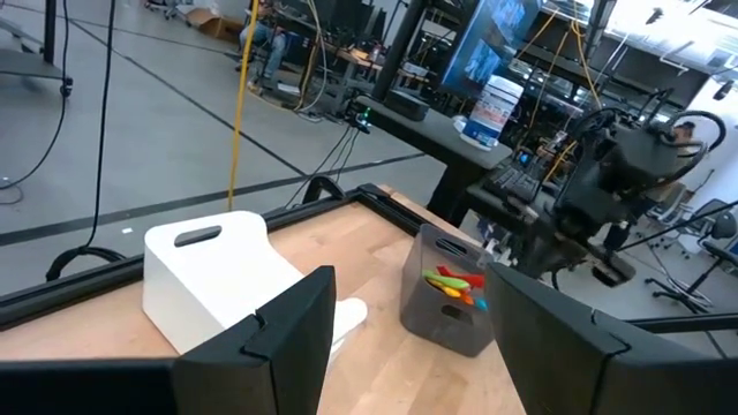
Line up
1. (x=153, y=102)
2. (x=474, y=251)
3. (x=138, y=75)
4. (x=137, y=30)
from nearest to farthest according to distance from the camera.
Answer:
(x=474, y=251) < (x=153, y=102) < (x=138, y=75) < (x=137, y=30)

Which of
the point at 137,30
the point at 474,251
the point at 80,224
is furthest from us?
the point at 137,30

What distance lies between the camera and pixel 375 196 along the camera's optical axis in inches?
32.33

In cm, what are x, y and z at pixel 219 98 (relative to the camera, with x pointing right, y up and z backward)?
(-154.0, 114.0, -375.7)

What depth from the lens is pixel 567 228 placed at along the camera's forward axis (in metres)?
0.478

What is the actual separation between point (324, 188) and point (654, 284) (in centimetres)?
459.3

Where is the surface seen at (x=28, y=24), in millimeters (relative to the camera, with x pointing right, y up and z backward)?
(-2767, 1501, -2984)

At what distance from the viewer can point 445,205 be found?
1.112 m

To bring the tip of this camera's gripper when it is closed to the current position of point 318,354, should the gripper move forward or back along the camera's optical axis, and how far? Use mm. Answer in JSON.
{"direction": "back", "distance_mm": 24}

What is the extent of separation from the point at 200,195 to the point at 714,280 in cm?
536.5

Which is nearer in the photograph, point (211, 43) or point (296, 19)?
point (296, 19)

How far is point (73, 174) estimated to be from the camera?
182.8 cm

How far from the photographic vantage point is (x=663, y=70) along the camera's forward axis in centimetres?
417.5

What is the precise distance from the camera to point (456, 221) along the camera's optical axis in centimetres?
112.5

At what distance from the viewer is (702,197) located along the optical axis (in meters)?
4.389

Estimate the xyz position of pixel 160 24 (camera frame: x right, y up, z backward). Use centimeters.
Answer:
(-299.5, 264.5, -523.8)

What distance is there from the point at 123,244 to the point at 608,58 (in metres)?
5.089

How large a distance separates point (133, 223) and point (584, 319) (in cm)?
203.4

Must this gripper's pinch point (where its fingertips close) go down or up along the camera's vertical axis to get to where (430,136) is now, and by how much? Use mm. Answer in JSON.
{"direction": "up", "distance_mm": 238}

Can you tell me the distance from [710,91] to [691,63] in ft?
1.219

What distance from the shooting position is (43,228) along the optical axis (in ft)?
4.816

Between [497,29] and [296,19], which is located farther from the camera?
[296,19]

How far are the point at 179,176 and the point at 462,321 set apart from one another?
7.265ft

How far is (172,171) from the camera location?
228.1cm

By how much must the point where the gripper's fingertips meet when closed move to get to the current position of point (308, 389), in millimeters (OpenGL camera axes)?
(-24, -19, 31)

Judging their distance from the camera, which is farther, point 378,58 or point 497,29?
point 378,58

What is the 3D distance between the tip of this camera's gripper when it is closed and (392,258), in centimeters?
54.7
